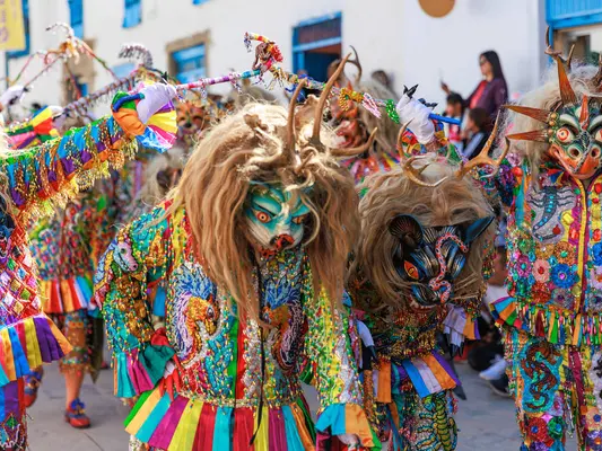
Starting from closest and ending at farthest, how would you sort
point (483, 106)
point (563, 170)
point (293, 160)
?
1. point (293, 160)
2. point (563, 170)
3. point (483, 106)

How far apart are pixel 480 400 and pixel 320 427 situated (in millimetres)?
3437

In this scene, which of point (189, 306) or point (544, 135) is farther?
point (544, 135)

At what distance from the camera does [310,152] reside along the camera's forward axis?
2.58 metres

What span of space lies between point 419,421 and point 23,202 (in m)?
1.70

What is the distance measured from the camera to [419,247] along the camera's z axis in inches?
126

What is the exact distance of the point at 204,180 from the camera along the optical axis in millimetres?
2625

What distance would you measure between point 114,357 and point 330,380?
0.72m

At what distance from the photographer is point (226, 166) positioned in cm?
255

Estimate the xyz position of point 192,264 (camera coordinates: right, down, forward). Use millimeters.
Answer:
(-330, 119, 2732)

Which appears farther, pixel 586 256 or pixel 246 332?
pixel 586 256

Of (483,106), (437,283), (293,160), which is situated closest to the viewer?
(293,160)

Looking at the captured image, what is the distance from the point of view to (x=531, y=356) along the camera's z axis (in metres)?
3.79

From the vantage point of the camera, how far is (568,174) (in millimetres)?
3732

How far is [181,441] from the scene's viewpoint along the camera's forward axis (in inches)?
107

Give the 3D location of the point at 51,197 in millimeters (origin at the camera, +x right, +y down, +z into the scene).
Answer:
(-835, -93, 3010)

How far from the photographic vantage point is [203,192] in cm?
262

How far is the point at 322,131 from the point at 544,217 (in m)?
1.39

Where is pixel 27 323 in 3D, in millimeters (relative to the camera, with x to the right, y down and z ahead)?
(-913, 327, 3010)

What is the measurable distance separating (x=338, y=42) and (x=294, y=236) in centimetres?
673

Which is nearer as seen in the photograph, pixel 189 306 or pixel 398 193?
pixel 189 306

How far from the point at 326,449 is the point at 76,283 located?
3131 millimetres

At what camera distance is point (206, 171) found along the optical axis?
103 inches
